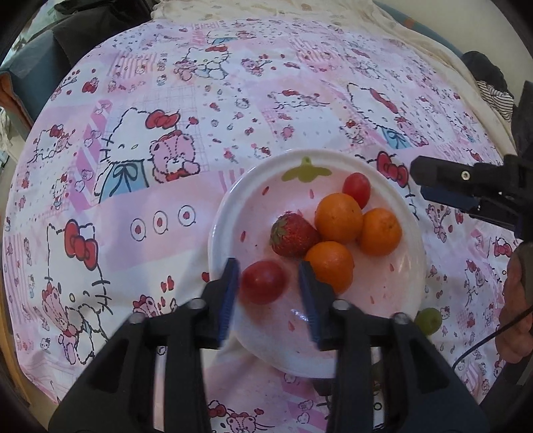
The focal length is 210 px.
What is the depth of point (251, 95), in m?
0.228
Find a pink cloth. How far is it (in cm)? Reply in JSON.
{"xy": [134, 152], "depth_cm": 15.9}
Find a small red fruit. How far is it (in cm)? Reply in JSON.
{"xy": [293, 235], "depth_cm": 14.7}
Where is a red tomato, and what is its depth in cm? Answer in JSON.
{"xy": [263, 281], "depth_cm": 11.2}
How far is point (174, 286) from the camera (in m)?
0.137
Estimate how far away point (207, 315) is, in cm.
7.2
